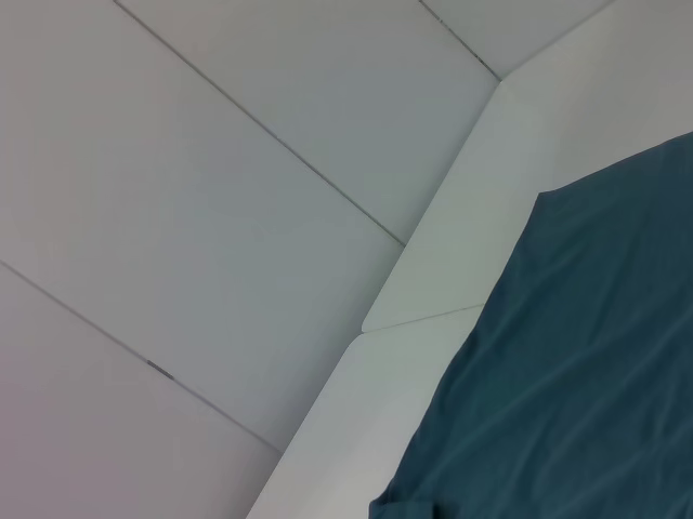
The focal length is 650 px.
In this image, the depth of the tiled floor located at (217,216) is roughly 98.8 centimetres.
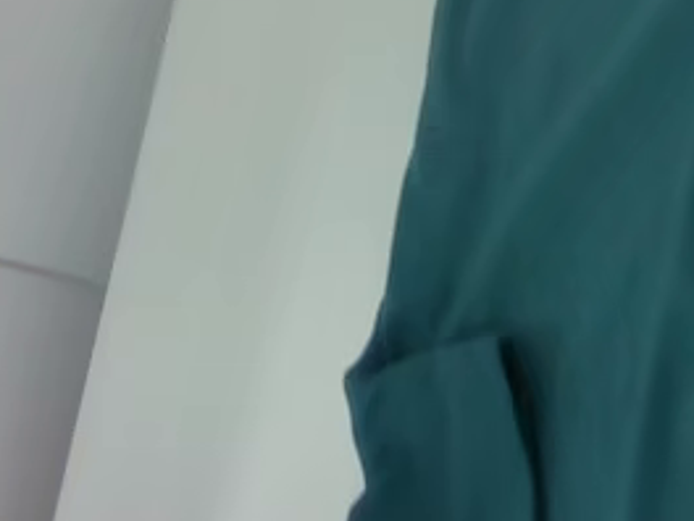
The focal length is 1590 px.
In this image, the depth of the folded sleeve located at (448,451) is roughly 50.8 centimetres.
